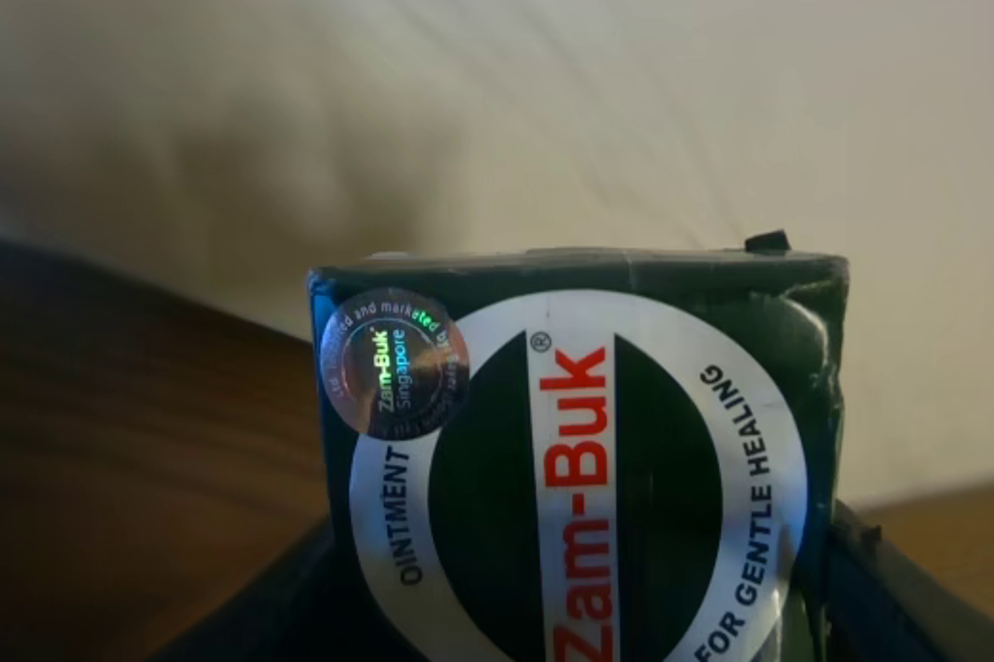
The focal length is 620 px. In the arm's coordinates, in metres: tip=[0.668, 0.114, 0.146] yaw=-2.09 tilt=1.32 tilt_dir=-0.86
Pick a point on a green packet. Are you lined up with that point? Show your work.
Green packet: pixel (580, 395)
Spot straight below the gripper: (563, 542)
Gap right in the image ≈ -0.027 m, after correcting for the viewing angle (in raw pixels, the point is right of the landing spot)
Gap up in the image ≈ 0.003 m
Image right, in the arm's axes = (cos(yaw), sin(yaw)) = (cos(-2.09), sin(-2.09)) = (-0.496, -0.868)
Image up, in the arm's axes = (-sin(yaw), cos(yaw)) = (0.868, -0.496)
Move = gap right × image right + gap up × image up = -0.027 × (-0.496, -0.868) + 0.003 × (0.868, -0.496) = (0.016, 0.022) m
Target = tip + move = (0.668, 0.114) + (0.016, 0.022) = (0.684, 0.136) m
Distance to move = √(0.016² + 0.022²) = 0.027 m
Lined up (within 0.02 m)? 0.027 ≥ 0.02, so no
